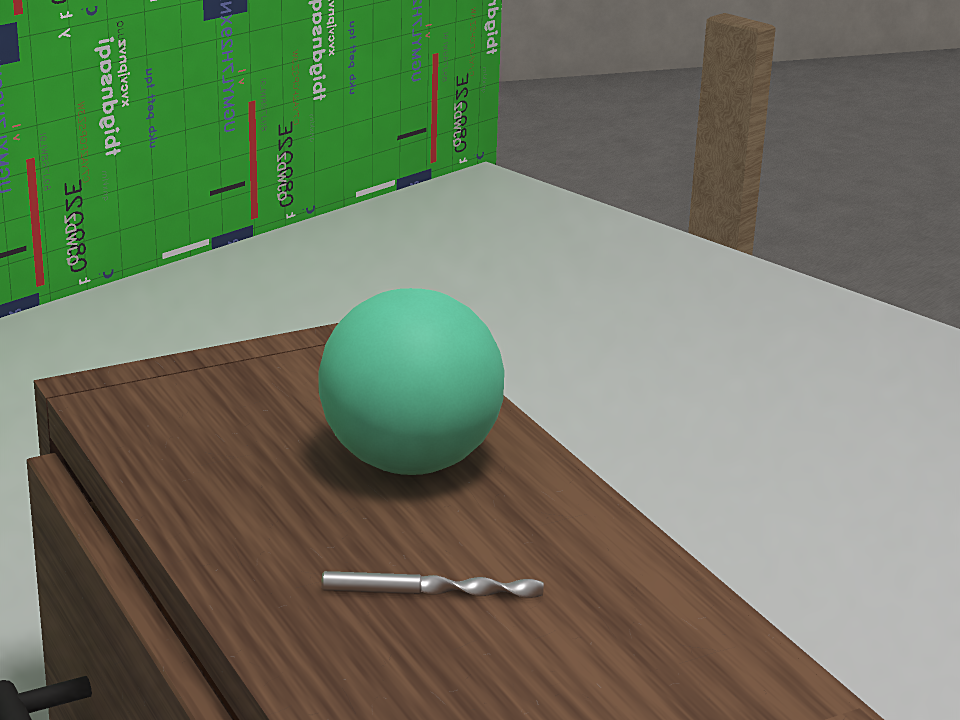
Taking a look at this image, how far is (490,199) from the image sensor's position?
1383mm

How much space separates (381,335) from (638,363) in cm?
52.3

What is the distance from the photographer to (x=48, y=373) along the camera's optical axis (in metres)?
1.097

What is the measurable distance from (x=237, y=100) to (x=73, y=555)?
0.638 m

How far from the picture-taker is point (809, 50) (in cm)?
410.9

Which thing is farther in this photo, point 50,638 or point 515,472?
point 50,638

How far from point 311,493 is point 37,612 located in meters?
0.276

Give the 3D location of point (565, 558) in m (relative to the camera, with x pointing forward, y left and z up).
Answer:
(0.615, -0.029, -0.067)

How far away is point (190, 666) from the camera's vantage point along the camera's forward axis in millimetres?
585

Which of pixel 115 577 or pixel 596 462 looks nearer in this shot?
pixel 115 577

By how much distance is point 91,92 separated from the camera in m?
1.160

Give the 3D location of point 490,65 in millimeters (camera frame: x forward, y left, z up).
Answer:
(1426, -8, 229)

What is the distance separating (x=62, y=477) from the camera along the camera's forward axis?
691mm

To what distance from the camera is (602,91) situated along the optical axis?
3.853 m

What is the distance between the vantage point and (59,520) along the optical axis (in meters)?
0.673

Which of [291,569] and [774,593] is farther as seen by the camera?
[774,593]

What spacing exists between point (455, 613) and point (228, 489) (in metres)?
0.111

